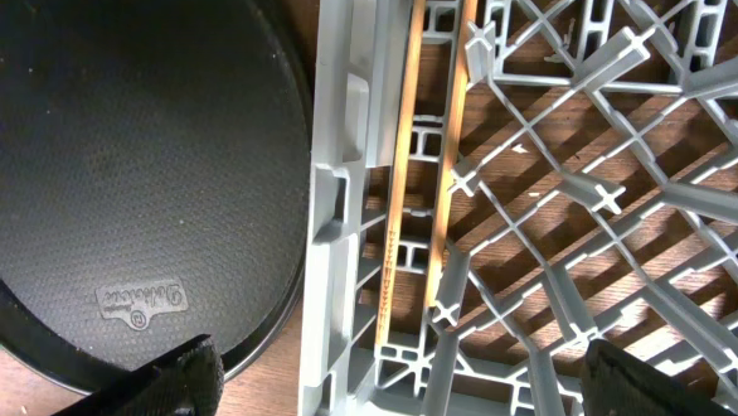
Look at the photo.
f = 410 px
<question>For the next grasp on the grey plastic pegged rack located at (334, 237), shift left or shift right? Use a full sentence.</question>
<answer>From the hand's current position, the grey plastic pegged rack located at (334, 237) is to the left.</answer>
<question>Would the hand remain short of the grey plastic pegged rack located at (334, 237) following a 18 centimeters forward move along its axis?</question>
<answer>no</answer>
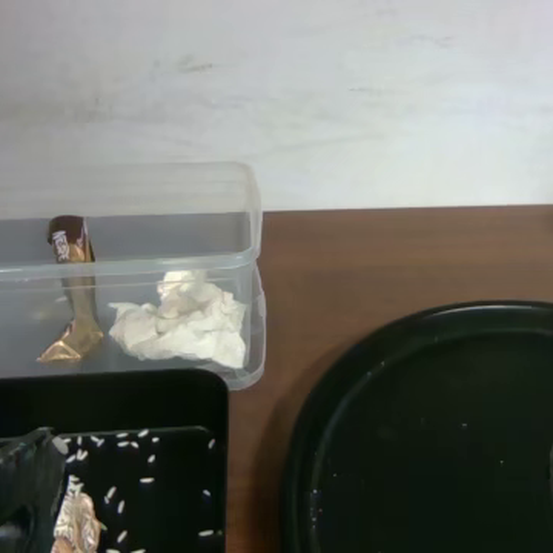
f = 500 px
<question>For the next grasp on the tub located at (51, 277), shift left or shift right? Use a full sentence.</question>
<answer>From the hand's current position, the tub located at (51, 277) is to the left.</answer>
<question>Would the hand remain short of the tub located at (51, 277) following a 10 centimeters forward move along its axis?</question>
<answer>yes</answer>
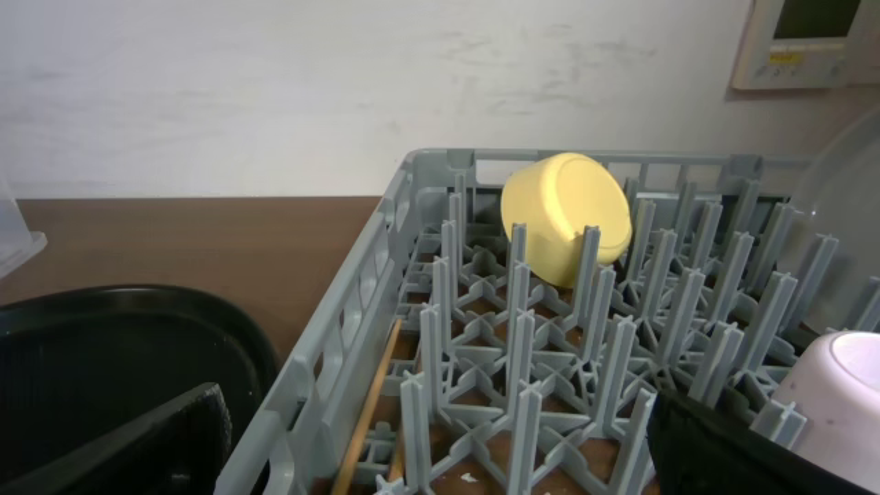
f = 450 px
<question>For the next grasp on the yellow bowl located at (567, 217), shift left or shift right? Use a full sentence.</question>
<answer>From the hand's current position, the yellow bowl located at (567, 217) is to the right.</answer>
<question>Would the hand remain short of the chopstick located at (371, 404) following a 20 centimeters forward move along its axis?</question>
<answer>no</answer>
